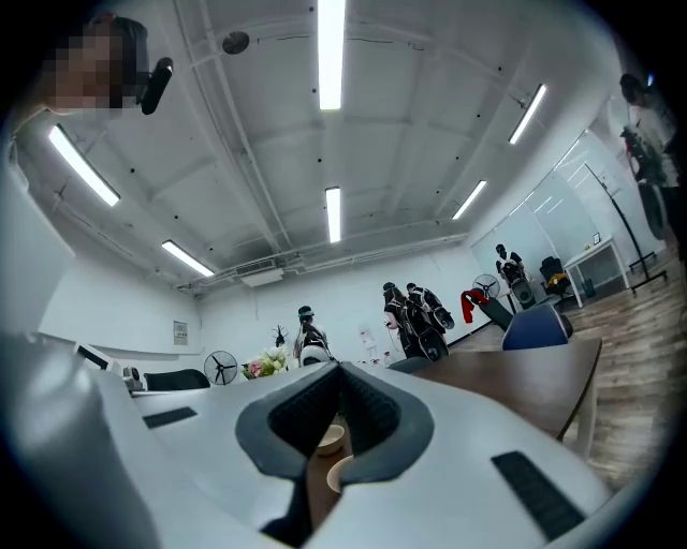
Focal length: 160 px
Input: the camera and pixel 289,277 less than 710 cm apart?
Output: yes
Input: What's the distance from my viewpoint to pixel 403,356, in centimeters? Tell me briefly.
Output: The depth of pixel 403,356 is 320.4 cm.
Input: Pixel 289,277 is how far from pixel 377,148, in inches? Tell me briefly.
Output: The 3D distance between pixel 377,148 and pixel 289,277 comes to 131.4 in.
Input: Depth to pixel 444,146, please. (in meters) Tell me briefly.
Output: In camera coordinates, pixel 444,146 has a depth of 2.383 m.
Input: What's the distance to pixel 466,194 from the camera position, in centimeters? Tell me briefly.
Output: The z-distance from the camera to pixel 466,194 is 351.7 cm.
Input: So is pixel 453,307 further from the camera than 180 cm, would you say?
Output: yes
